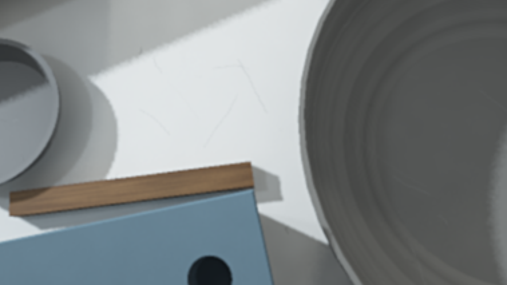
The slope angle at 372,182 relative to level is 36 degrees.
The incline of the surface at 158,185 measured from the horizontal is 0 degrees.
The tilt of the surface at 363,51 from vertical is 44 degrees.
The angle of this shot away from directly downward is 12 degrees.
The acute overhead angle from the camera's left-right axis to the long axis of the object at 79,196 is 8 degrees.
